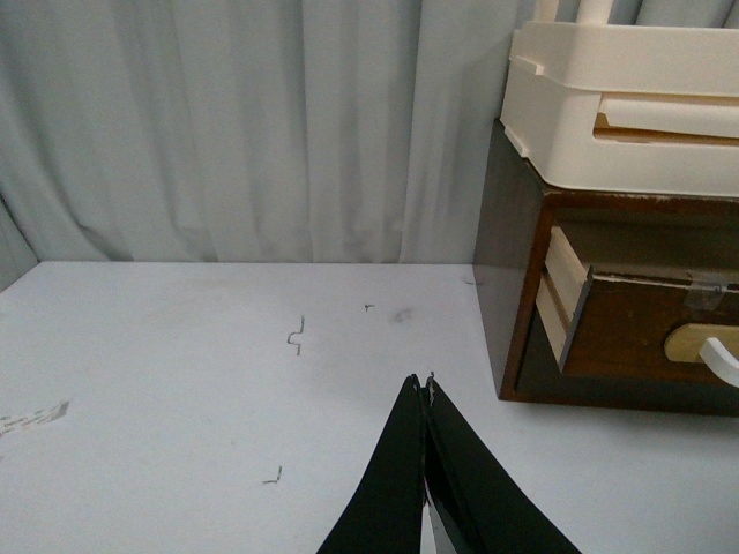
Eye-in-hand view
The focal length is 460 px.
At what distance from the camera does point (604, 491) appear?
About 368 millimeters.

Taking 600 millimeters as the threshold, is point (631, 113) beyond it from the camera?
No.

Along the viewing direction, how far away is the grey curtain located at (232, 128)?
About 552 millimeters.

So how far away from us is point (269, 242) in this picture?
About 648 millimeters.

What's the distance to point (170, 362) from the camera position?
About 498 millimeters.

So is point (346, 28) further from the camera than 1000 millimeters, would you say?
No.

